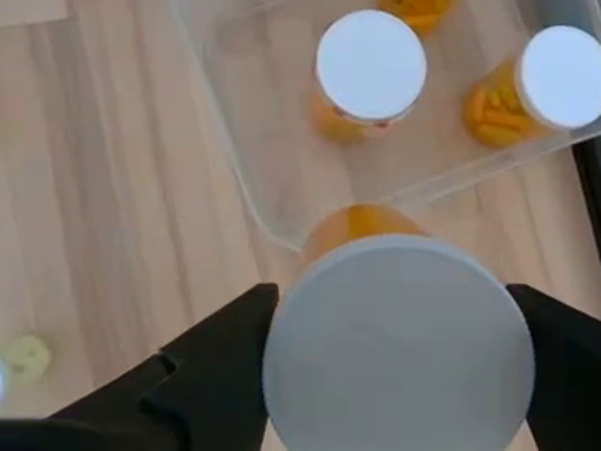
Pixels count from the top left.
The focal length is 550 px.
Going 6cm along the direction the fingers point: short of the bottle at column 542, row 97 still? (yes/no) Yes.
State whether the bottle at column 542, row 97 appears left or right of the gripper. Right.
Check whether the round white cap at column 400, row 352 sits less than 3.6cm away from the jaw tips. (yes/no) Yes.
